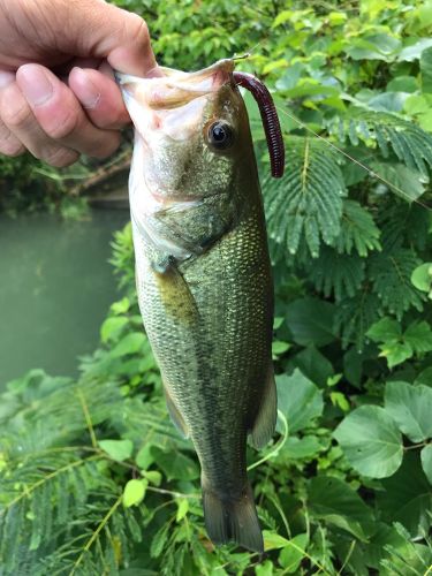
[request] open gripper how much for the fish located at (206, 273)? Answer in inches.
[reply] Around 3.0 inches.
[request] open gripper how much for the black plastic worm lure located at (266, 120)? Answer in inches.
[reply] Around 0.3 inches.
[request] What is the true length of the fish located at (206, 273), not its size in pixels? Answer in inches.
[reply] Around 10.9 inches.
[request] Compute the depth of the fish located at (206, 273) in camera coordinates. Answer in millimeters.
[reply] Around 408 millimeters.
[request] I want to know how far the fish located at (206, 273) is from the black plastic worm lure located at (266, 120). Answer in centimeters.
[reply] Around 9.4 centimeters.
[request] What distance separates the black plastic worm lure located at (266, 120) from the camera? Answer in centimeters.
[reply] Around 37.7 centimeters.
